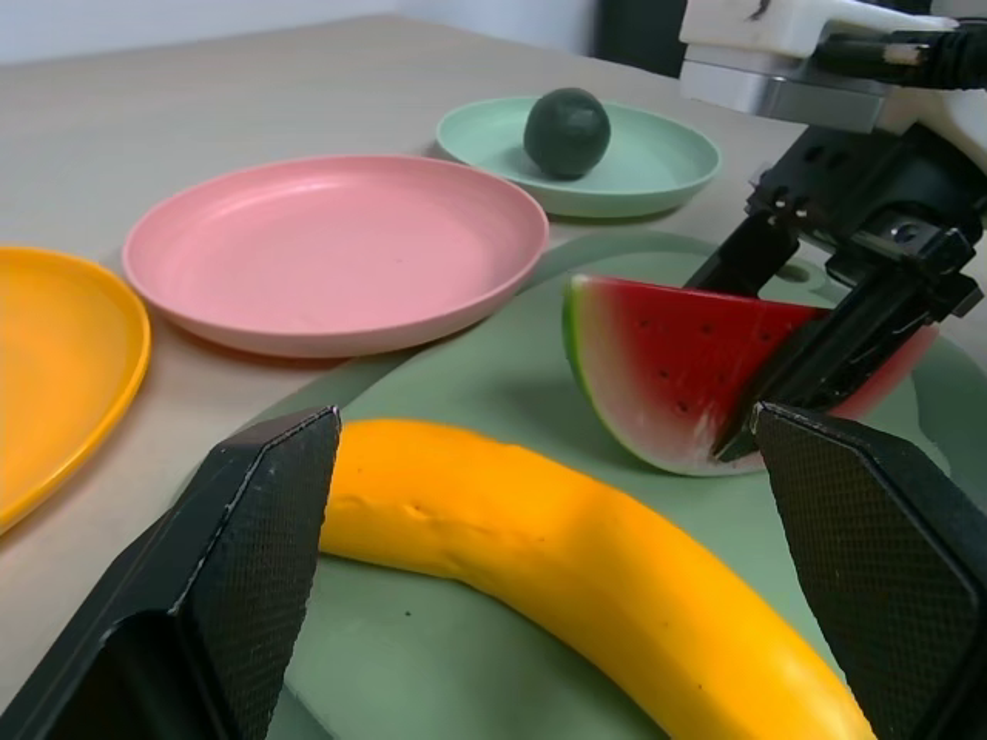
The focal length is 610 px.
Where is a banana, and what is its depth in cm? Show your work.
Position in the image: (448, 501)
Opposite edges: (573, 648), (647, 510)
Apparent size = √((647 - 573)² + (648 - 510)²) = 157 px
Actual size ≈ 3.7 cm
Distance from the camera = focal length · actual size / apparent size = 610 · 3.7 / 157 = 14.4 cm
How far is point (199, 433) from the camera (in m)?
0.214
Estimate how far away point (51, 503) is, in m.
0.189
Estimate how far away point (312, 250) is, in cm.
31.3
